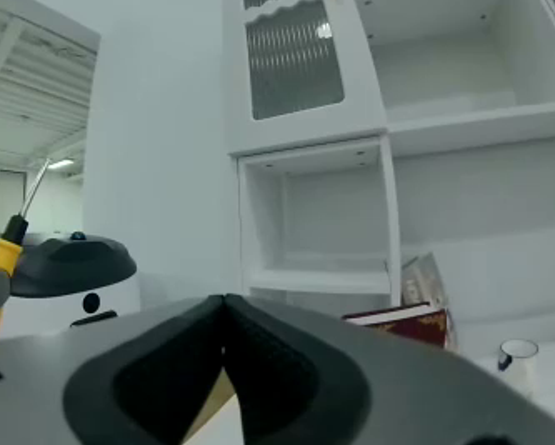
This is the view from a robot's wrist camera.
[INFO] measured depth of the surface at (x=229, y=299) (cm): 11
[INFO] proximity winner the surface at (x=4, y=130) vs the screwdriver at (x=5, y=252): screwdriver at (x=5, y=252)
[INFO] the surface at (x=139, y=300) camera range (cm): 76
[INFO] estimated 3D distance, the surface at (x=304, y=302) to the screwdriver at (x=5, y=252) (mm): 705
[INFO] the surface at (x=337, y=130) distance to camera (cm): 42
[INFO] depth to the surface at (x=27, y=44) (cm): 114
